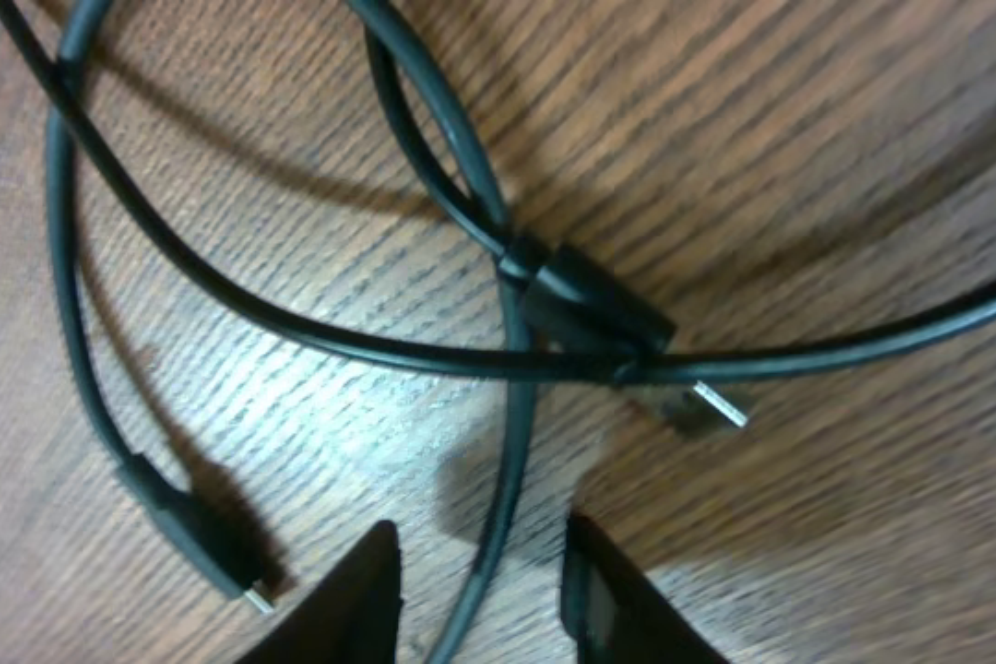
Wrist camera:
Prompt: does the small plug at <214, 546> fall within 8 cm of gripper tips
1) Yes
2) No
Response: 1

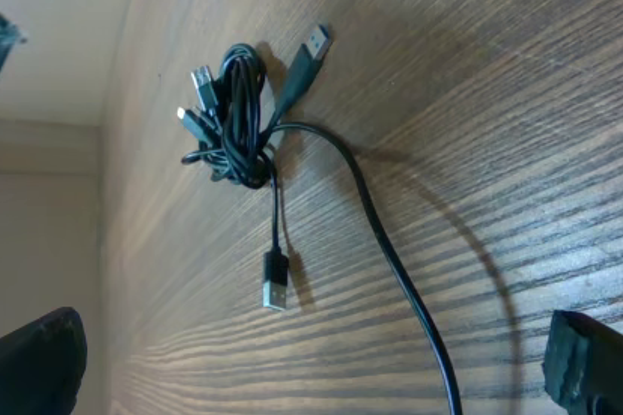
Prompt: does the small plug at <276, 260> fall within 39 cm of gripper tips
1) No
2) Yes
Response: 2

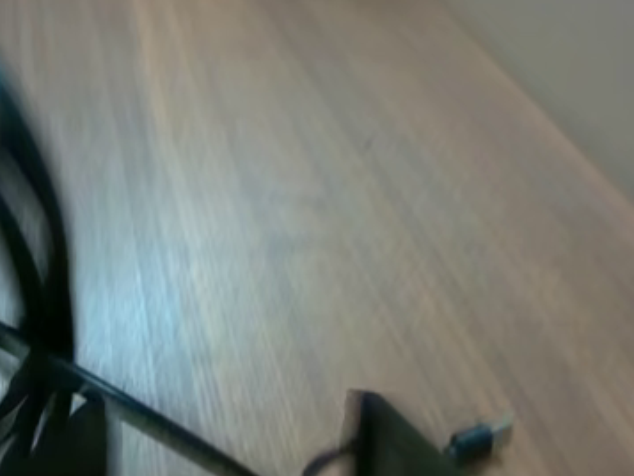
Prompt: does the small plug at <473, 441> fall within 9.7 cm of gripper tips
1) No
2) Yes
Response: 1

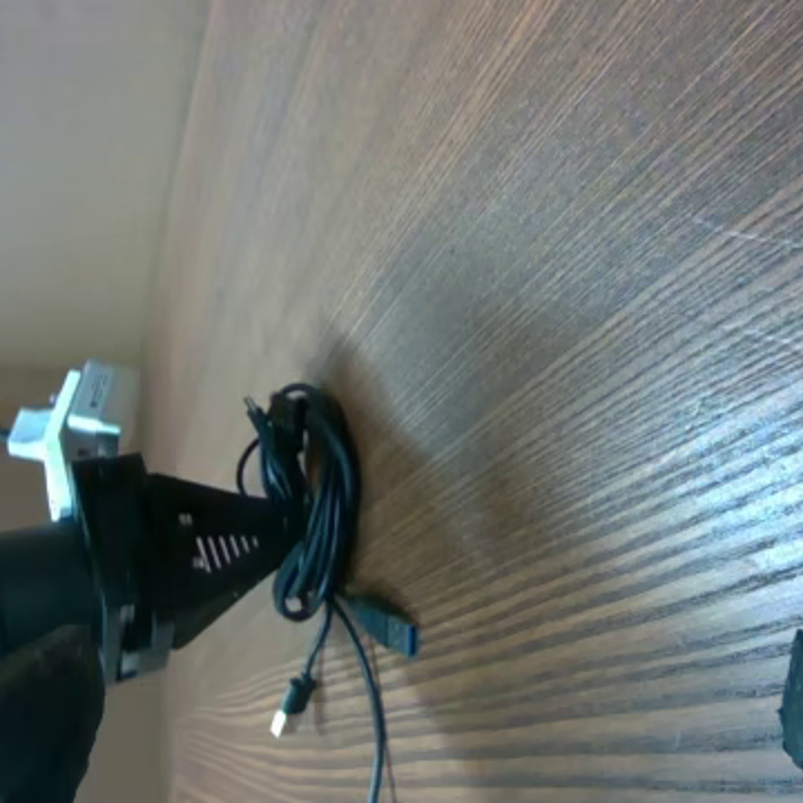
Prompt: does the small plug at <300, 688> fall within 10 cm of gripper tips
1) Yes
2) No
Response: 2

